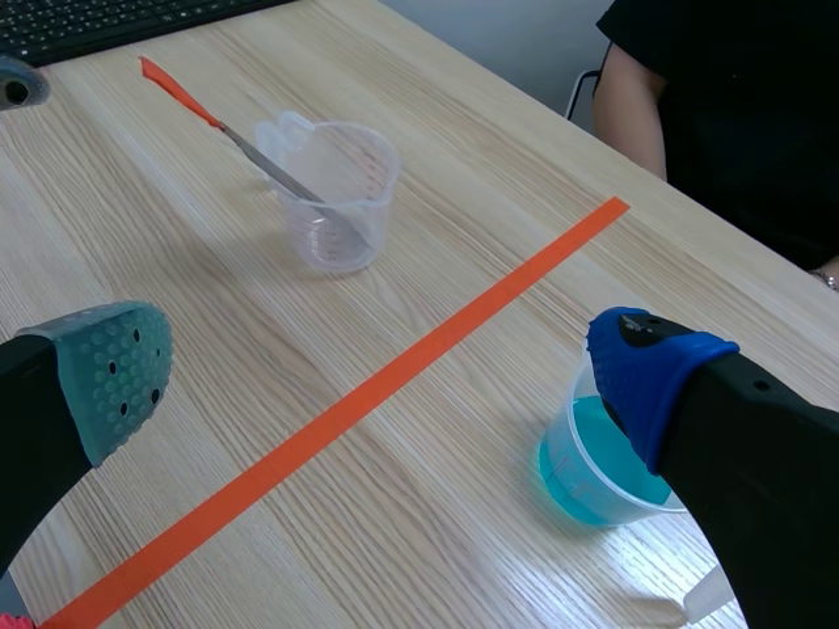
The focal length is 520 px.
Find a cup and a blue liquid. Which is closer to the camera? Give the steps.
Cup: pixel (345, 163), depth ~ 41.0 cm
Blue liquid: pixel (607, 444), depth ~ 33.5 cm
Depths: 33.5 < 41.0
Answer: blue liquid
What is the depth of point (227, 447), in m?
0.326
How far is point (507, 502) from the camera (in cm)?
32.4
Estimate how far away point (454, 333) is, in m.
0.393
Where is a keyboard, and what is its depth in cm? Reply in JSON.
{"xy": [42, 32], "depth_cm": 53.8}
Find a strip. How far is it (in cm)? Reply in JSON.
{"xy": [100, 602], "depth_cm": 27.2}
